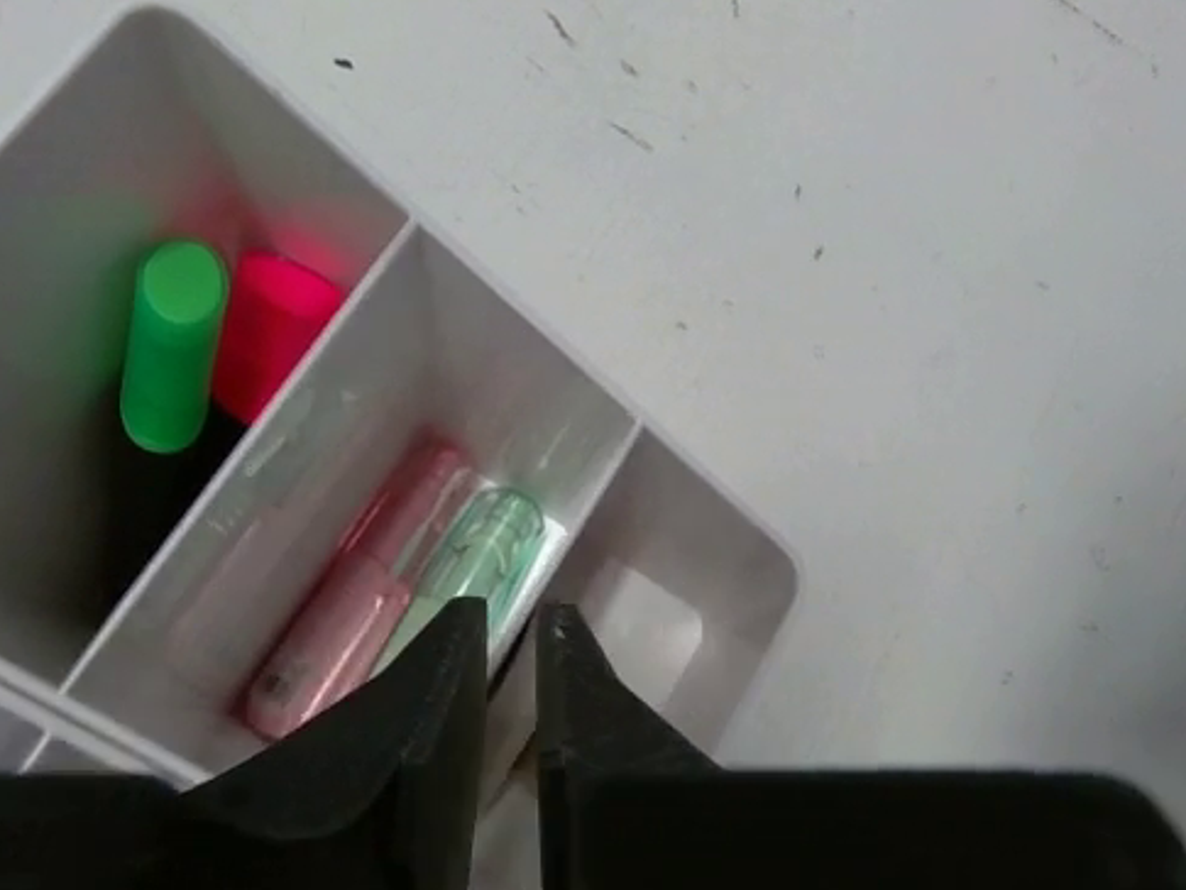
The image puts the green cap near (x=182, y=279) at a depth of 169mm.
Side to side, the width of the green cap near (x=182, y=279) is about 15mm.
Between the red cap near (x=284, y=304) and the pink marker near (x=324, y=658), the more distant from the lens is the pink marker.
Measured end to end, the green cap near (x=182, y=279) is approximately 39mm.
